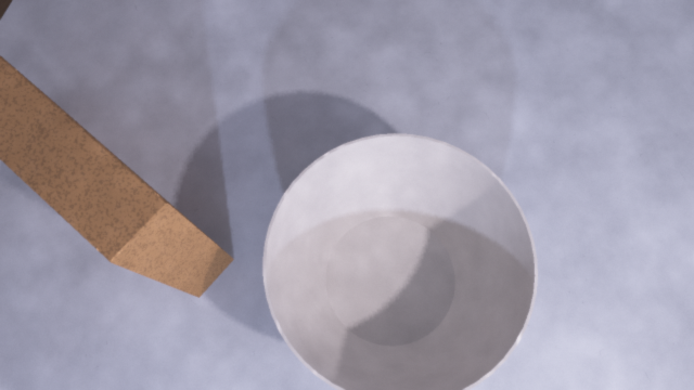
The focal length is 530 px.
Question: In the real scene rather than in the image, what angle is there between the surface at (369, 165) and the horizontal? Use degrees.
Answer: 71

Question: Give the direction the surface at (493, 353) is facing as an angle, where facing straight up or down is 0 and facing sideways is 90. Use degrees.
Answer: 79

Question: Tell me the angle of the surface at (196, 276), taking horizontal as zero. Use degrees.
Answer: 90

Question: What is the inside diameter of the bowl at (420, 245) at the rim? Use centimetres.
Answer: 18.0

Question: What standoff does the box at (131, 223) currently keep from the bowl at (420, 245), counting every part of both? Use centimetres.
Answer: 4.1

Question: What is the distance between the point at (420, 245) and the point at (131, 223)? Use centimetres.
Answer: 24.5

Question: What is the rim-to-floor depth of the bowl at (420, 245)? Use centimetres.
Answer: 9.0

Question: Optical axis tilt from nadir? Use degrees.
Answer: 17

